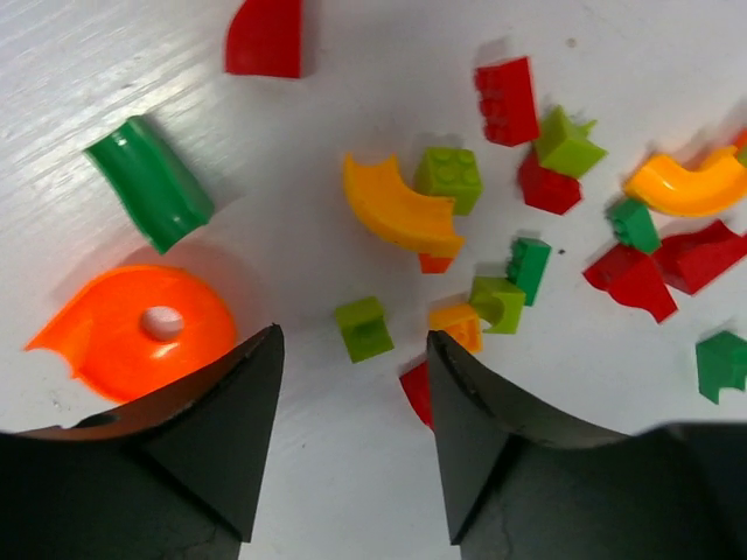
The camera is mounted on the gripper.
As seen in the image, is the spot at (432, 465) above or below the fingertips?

In the image, the spot at (432, 465) is below the fingertips.

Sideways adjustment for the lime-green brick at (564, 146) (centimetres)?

Should be 6.4 cm right.

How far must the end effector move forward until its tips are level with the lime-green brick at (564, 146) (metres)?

Still 0.040 m.

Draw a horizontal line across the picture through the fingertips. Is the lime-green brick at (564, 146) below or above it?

The lime-green brick at (564, 146) appears above the fingertips in the picture.

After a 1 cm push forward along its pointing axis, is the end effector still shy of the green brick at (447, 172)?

Yes.

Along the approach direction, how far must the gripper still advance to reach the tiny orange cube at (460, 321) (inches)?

Roughly 0.5 in.

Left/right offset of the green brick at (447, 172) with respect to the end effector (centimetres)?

It comes to 2.8 cm right.

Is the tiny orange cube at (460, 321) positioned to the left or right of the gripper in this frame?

Hmm, right.

